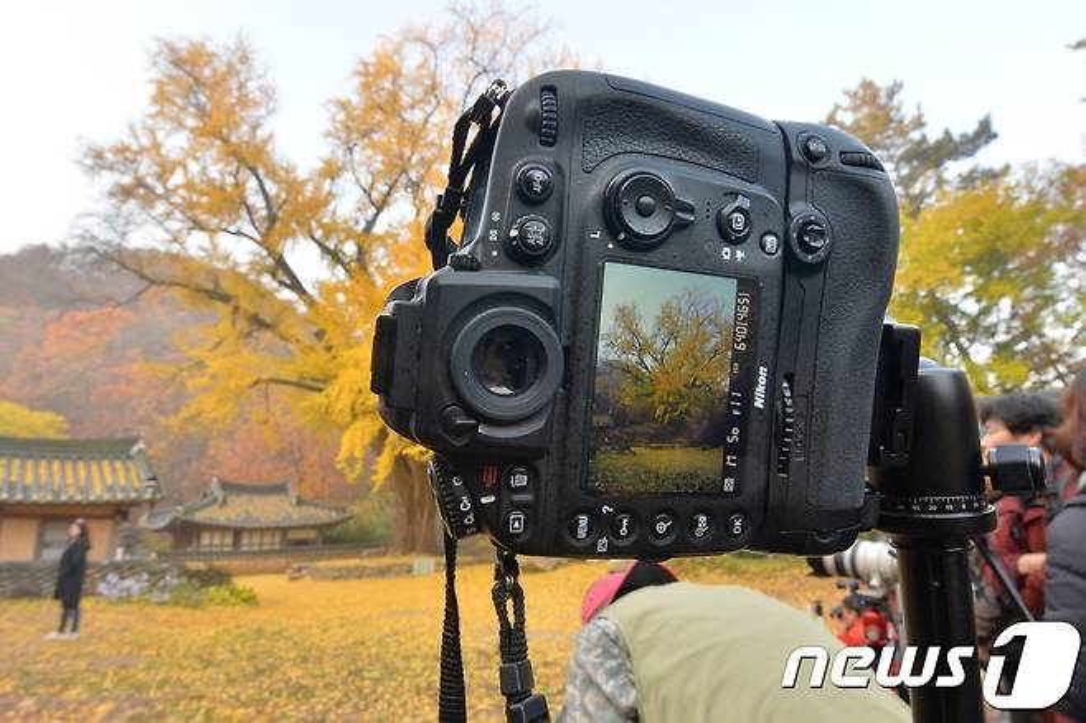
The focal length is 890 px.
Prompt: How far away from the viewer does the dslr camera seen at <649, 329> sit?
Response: around 26.0 cm

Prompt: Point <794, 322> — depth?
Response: around 27.4 cm

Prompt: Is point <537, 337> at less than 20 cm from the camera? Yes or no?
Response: no

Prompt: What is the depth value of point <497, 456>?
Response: around 24.8 cm

